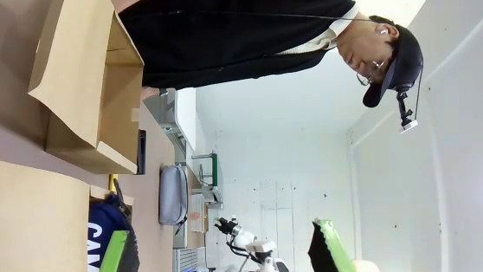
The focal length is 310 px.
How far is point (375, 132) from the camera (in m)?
3.191
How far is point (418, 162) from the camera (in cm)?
229.3
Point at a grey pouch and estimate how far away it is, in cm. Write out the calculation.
Position in the image: (172, 193)
Opposite edges: (173, 165), (173, 225)
Size in pixels = 225 - 165 = 60 px
Actual size: about 20.7 cm
Depth = focal length * actual size / size in pixels = 310 * 20.7 / 60 = 107.0 cm
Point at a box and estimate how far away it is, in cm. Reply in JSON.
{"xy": [83, 70], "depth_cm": 34.8}
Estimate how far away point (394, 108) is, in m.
2.743
